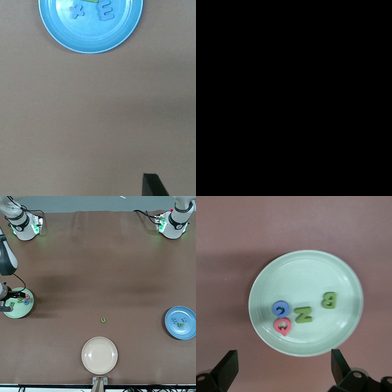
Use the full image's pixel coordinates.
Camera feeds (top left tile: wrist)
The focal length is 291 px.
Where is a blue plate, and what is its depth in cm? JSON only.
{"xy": [58, 25], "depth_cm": 57.1}
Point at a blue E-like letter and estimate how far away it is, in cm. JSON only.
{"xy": [106, 11], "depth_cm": 56.7}
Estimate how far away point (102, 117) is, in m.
0.614
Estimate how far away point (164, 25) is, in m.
0.576
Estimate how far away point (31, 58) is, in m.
0.597
